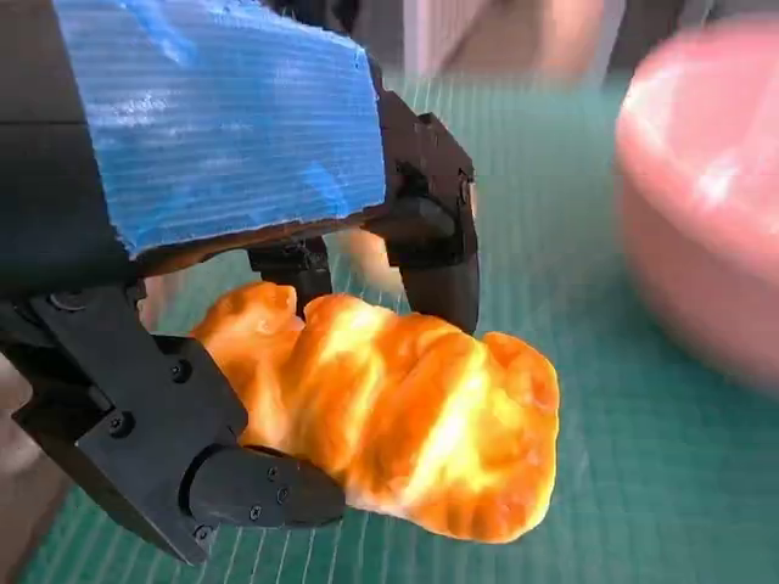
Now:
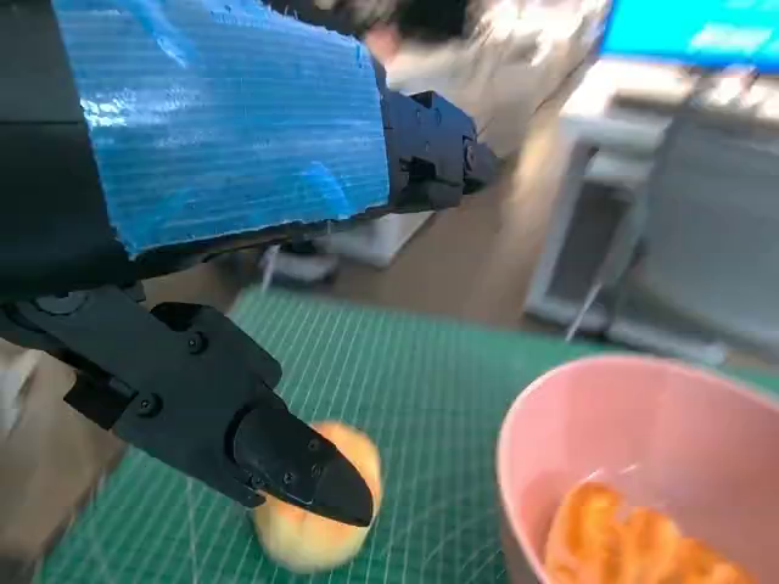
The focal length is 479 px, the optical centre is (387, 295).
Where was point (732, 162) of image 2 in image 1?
out of view
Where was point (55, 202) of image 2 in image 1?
on the gripper
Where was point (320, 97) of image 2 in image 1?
moved
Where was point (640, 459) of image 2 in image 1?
[748, 161]
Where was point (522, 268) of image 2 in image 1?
[569, 74]
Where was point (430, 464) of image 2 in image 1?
[516, 201]
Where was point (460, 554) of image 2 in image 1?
[560, 267]
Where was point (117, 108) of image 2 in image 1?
on the gripper
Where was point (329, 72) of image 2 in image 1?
moved
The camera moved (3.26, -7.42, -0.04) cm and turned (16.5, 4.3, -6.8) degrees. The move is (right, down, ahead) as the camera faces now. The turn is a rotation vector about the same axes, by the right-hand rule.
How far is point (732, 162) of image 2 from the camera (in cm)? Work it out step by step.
Match in image 1: out of view, so can't triangulate
Depth by eye ≈ 85.7 cm
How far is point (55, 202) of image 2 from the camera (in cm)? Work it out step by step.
Match in image 1: it moves with the camera, so can't triangulate
Depth by eye ≈ 4.9 cm
